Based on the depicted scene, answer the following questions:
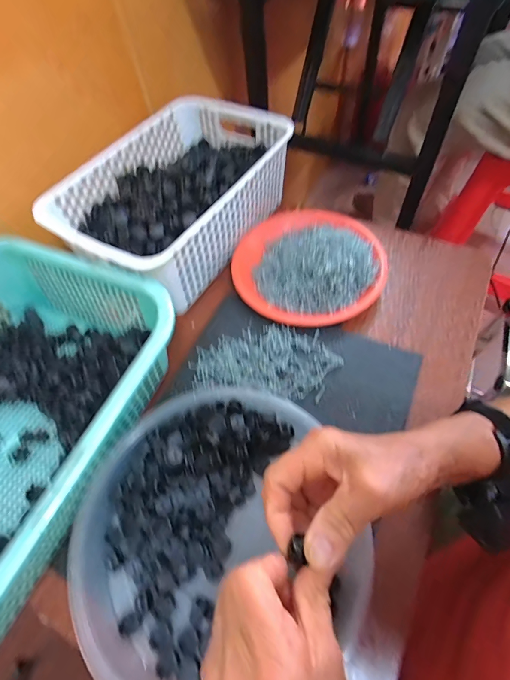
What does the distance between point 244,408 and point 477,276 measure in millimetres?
353

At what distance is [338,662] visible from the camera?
175mm

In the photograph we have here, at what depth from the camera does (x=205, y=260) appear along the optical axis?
42.1cm

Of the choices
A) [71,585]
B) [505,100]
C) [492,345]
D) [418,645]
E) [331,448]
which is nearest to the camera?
[331,448]

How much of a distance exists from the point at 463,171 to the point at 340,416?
888 millimetres

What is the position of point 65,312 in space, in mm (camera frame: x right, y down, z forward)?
(-250, -36, 447)

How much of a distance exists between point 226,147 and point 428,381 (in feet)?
1.487

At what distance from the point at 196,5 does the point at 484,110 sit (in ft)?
1.799

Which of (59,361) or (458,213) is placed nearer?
(59,361)

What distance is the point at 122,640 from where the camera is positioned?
0.257 metres

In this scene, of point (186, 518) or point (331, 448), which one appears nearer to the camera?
point (331, 448)

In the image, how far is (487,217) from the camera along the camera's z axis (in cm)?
119.6

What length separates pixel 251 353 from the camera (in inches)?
15.53

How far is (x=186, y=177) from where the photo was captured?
1.376 ft

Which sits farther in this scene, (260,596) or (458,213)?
(458,213)

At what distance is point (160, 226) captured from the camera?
0.387 m

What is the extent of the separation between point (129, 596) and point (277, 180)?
19.86 inches

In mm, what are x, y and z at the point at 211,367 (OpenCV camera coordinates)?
(-49, 31, 384)

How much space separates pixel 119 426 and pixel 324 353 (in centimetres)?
22.7

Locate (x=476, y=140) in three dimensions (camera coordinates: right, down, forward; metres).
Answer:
(0.457, -0.413, 0.703)

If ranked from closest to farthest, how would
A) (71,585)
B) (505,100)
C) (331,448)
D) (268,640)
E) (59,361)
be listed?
(268,640) → (331,448) → (71,585) → (59,361) → (505,100)

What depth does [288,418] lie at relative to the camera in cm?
32.7

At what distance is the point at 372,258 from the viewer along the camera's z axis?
0.427 metres
